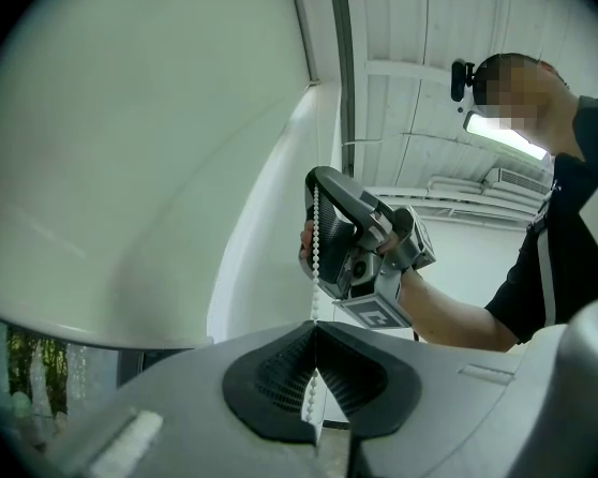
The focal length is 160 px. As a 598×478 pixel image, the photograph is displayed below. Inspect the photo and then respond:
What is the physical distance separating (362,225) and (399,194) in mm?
1762

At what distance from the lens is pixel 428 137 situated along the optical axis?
3.915ft

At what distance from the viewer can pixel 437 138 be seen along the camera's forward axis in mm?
1157

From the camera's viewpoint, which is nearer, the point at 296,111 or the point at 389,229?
the point at 389,229

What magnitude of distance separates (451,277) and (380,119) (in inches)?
74.27

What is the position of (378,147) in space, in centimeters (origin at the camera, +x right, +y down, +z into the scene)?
(83.6, -99.0, 148.4)

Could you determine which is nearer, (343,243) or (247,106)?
(343,243)

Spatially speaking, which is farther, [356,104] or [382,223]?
[356,104]

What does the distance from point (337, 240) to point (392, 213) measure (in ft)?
0.261

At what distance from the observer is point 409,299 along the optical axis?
0.175m

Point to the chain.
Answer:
(315, 253)

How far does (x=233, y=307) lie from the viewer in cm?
29.2

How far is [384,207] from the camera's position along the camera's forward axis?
18.0 cm

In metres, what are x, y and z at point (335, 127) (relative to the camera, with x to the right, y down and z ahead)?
(0.133, -0.424, 0.533)

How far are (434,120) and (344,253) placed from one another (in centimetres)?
185.2

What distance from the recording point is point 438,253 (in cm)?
155.0

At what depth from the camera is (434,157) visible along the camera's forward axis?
133.3 centimetres

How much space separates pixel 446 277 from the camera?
4.670 feet
